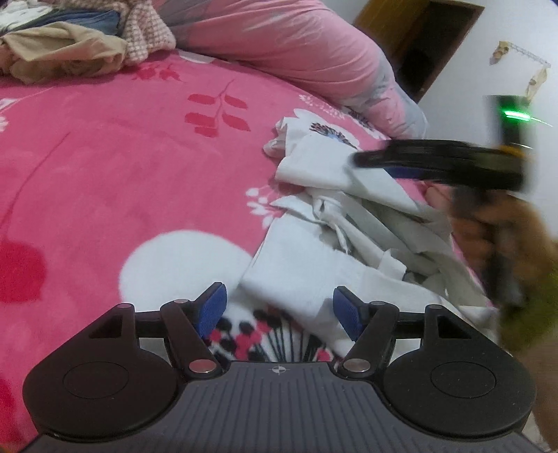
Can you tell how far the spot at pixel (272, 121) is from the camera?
About 0.425m from the camera.

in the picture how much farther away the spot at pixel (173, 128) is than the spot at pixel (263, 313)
0.111m farther.

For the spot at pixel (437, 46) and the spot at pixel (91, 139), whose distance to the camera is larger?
It would be the spot at pixel (437, 46).

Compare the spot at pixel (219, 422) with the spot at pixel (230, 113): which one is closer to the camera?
Pretty sure it's the spot at pixel (219, 422).

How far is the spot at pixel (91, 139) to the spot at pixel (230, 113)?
roughly 0.233m

